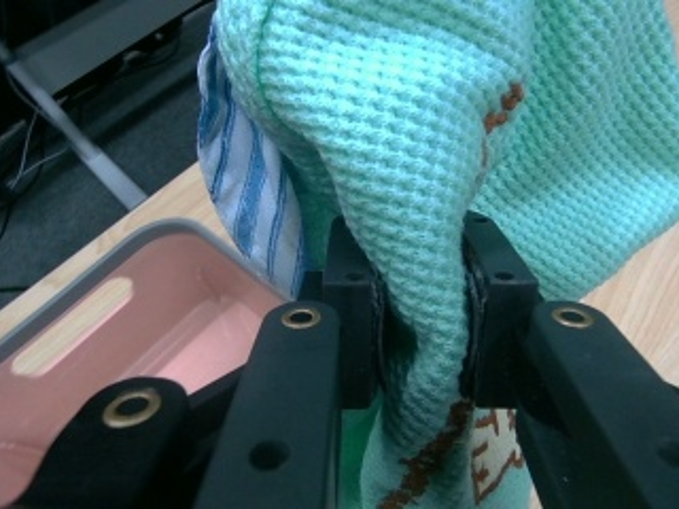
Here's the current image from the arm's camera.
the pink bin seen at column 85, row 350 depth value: 1.1ft.
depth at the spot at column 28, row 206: 5.0ft.
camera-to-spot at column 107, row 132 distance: 5.7ft.
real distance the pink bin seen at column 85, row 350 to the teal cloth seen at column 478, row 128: 1.1ft.
